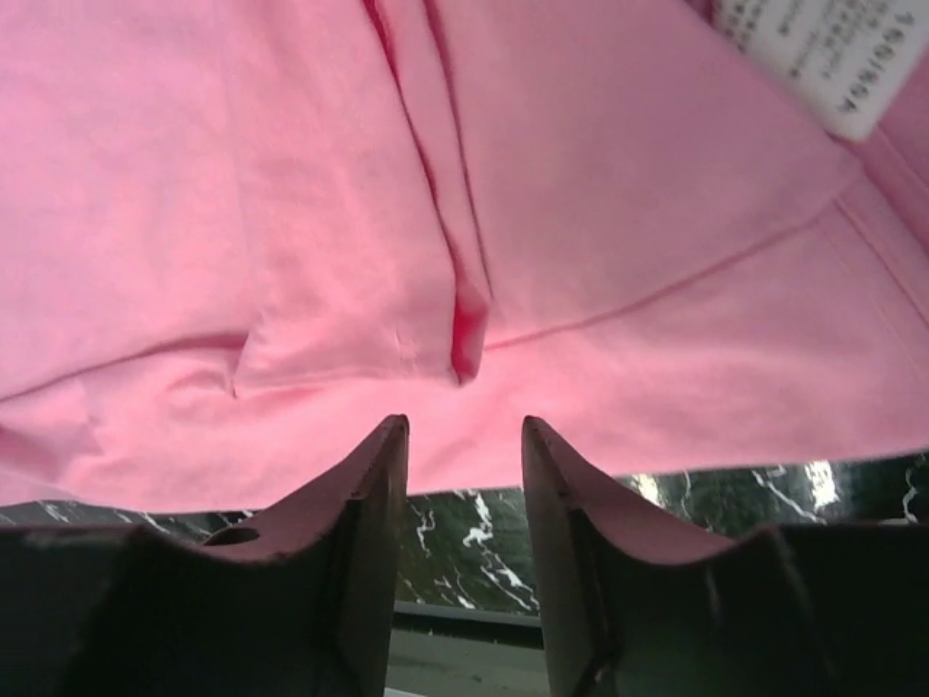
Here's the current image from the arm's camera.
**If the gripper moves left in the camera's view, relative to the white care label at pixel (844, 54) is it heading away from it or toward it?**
away from it

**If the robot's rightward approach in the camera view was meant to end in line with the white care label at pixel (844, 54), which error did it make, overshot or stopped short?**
stopped short

